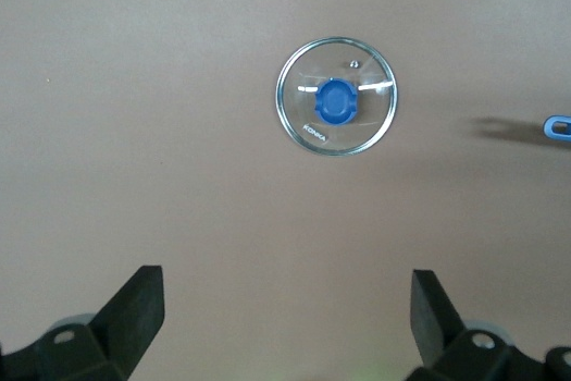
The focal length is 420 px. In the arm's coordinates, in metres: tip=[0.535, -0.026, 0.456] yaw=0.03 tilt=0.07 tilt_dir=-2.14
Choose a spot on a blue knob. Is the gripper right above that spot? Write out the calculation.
Blue knob: at (336, 96)
Where the gripper would land: (320, 130)
Offset right in the picture: about 0.024 m
Offset up in the picture: about 0.052 m
Picture right, in the arm's axes = (cos(yaw), sin(yaw)) = (cos(0.03), sin(0.03)) = (1.000, 0.030)
Picture up, in the arm's axes = (-sin(yaw), cos(yaw)) = (-0.030, 1.000)
Move = offset right * picture right + offset up * picture up = 0.024 * (1.000, 0.030) + 0.052 * (-0.030, 1.000) = (0.022, 0.053) m
Target = tip + move = (0.535, -0.026) + (0.022, 0.053) = (0.557, 0.027) m
Distance to move = sqrt(0.022^2 + 0.053^2) = 0.057 m
Lined up (within 0.02 m)? 0.057 >= 0.02, so no
